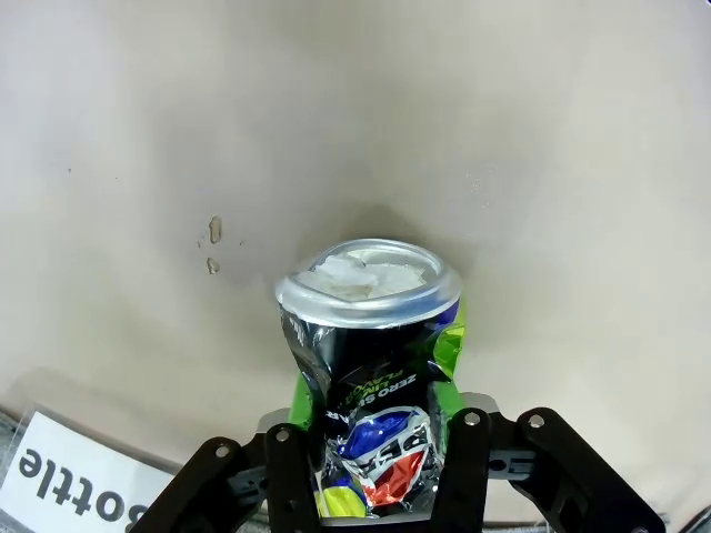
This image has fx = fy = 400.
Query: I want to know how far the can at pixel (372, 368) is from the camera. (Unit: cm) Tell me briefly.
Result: The estimated depth of the can at pixel (372, 368) from the camera is 11.4 cm.
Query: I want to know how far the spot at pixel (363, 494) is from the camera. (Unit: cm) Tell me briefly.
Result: The estimated depth of the spot at pixel (363, 494) from the camera is 13.3 cm.
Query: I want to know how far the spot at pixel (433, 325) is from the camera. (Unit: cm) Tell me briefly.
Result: The estimated depth of the spot at pixel (433, 325) from the camera is 11.6 cm.
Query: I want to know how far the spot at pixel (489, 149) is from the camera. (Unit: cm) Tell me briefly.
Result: The estimated depth of the spot at pixel (489, 149) from the camera is 12.9 cm.
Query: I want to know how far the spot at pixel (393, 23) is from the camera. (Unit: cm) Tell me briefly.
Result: The estimated depth of the spot at pixel (393, 23) from the camera is 11.2 cm.
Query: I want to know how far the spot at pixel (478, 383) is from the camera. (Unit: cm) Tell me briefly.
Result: The estimated depth of the spot at pixel (478, 383) from the camera is 17.2 cm.
